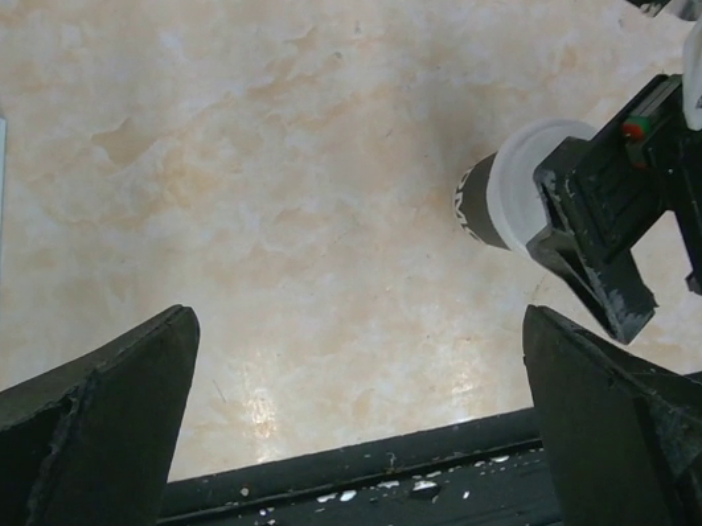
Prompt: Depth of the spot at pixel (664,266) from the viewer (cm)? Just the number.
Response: 48.0

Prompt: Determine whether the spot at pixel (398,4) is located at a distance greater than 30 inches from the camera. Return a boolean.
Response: False

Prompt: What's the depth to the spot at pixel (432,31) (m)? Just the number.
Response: 0.435

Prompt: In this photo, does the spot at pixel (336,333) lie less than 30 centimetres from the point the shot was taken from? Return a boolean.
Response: False

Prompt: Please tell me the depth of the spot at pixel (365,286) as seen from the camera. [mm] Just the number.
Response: 433

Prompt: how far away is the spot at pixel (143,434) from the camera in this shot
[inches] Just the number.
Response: 4.5

